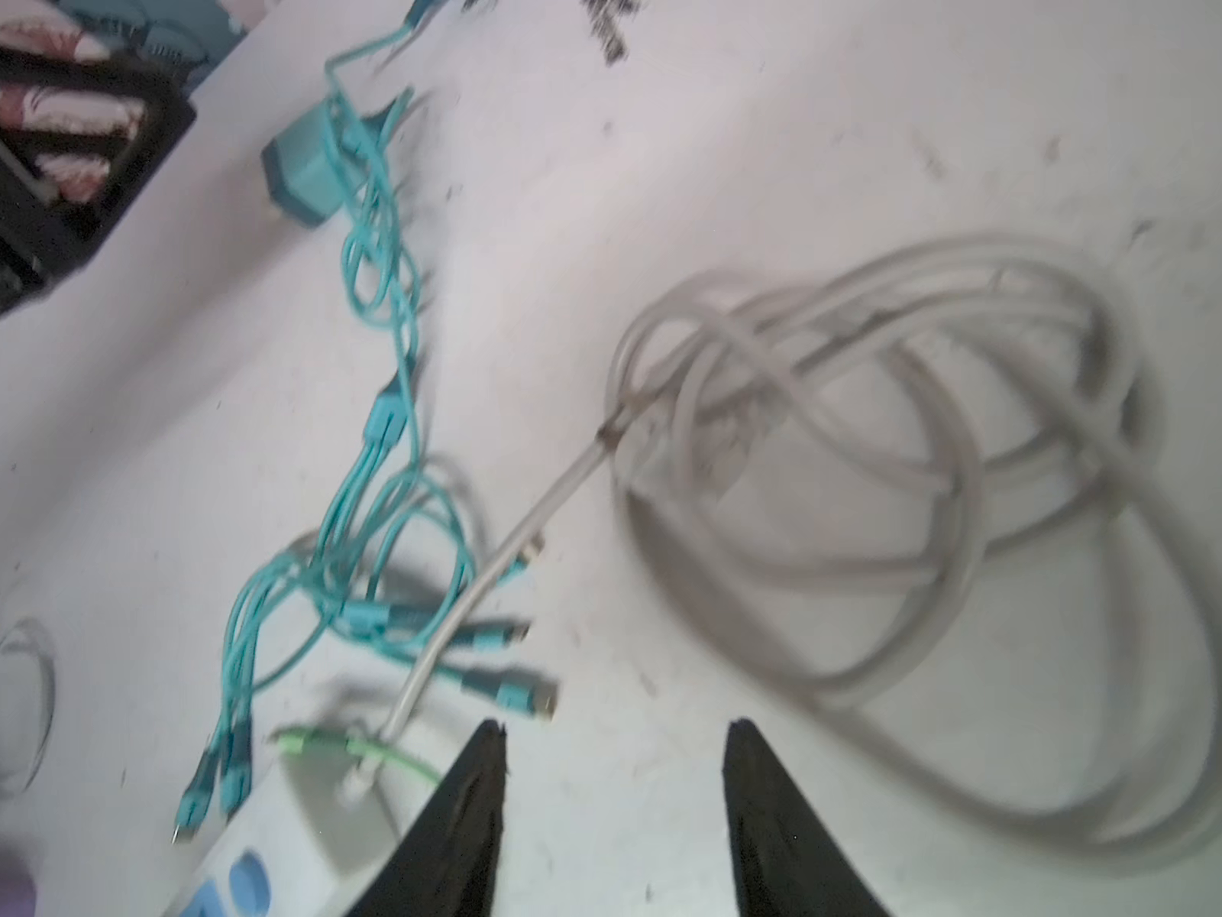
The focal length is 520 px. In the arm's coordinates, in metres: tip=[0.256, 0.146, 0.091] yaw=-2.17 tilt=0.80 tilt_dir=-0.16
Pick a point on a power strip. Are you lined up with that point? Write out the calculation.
Power strip: pixel (258, 866)
Spot straight below the gripper: (712, 673)
Error right in the image ≈ -0.168 m
Error up in the image ≈ -0.068 m
Image right, in the arm's axes = (cos(yaw), sin(yaw)) = (cos(-2.17), sin(-2.17)) = (-0.564, -0.826)
Image up, in the arm's axes = (-sin(yaw), cos(yaw)) = (0.826, -0.564)
Move = error right · image right + error up · image up = -0.168 · (-0.564, -0.826) + (-0.068) · (0.826, -0.564) = (0.039, 0.177) m
New position = tip + move = (0.256, 0.146) + (0.039, 0.177) = (0.295, 0.323) m
Length of the move = √(0.039² + 0.177²) = 0.181 m
Lined up (within 0.02 m)? 0.181 ≥ 0.02, so no
